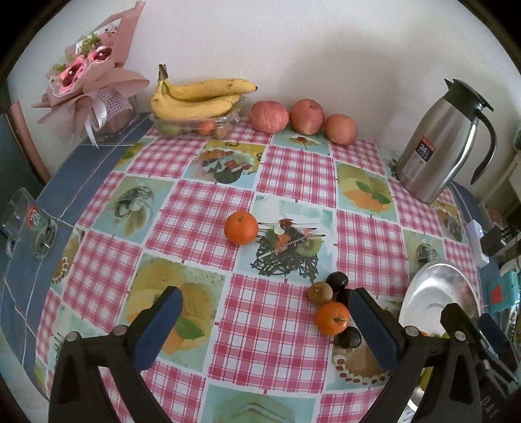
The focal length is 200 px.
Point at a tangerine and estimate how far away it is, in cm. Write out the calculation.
Position in the image: (241, 226)
Edge pixels: (225, 222), (257, 232)
Apparent size = √((257 - 225)² + (232 - 222)²) = 34 px
Real size ≈ 3.9 cm
Depth = focal length × real size / apparent size = 200 × 3.9 / 34 = 22.9 cm
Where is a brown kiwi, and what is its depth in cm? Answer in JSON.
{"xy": [319, 293], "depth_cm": 19.4}
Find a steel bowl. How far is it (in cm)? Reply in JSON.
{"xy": [426, 294], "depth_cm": 21.3}
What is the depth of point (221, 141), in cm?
34.7
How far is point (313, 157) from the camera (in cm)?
33.6
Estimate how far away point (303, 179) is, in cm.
30.3
